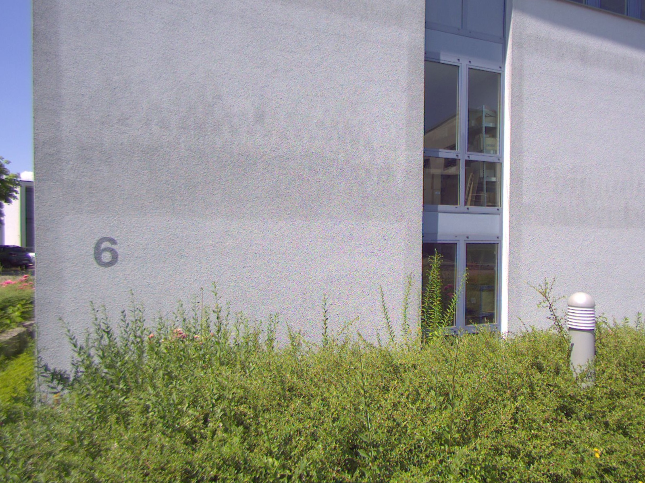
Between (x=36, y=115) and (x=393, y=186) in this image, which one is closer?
(x=36, y=115)

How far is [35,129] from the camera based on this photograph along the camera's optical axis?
212 inches

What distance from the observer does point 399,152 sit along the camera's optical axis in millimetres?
6798

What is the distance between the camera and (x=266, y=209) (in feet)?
20.4

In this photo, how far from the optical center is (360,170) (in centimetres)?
663

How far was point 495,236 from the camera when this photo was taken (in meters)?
7.66

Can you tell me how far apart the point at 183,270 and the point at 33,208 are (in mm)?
1966

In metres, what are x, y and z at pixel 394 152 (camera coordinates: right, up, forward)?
(1.26, 1.48, 6.79)

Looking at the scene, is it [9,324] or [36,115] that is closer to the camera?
[36,115]

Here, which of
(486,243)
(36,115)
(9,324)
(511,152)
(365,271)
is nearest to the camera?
(36,115)

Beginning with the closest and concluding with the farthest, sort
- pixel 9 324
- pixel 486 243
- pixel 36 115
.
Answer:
pixel 36 115, pixel 486 243, pixel 9 324

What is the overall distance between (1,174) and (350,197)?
25954 mm

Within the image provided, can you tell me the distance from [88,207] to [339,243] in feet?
11.8

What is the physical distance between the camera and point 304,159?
6363mm

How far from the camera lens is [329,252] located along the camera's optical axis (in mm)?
6508

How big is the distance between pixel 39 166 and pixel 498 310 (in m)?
7.84

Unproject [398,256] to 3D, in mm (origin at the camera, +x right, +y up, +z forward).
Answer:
(1339, -253, 6885)

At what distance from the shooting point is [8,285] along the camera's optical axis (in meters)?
9.76

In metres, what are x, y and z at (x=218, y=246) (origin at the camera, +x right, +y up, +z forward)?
(-1.54, -0.08, 6.04)

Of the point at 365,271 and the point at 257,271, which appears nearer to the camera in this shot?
the point at 257,271

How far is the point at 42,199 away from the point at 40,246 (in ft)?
1.95

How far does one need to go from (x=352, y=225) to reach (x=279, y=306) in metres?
1.73

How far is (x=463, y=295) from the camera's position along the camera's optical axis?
8.17 m
